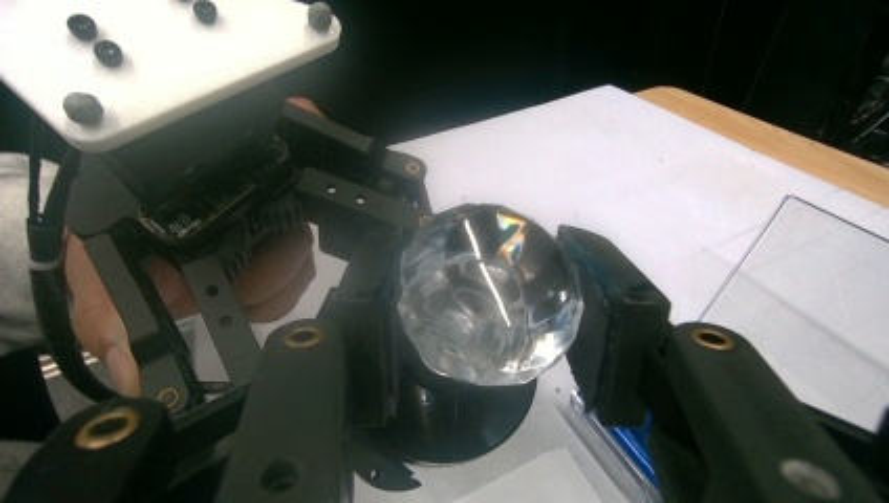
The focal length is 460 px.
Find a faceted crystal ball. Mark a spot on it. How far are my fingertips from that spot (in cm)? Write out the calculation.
Where the fingertips would meet: at (479, 286), depth ≈ 11.2 cm
Faceted crystal ball: at (489, 300), depth ≈ 8.3 cm
Forward = object depth - fingertip depth = 8.3 - 11.2 = -2.9 cm
Right of the fingertips ≈ 0.0 cm
Down from the fingertips ≈ 0.1 cm
Straight-line distance = √(forward² + right² + down²) = √((-2.9)² + 0.0² + 0.1²) = 2.9 cm
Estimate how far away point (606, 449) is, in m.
0.22
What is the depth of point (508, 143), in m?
0.46
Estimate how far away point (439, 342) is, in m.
0.09
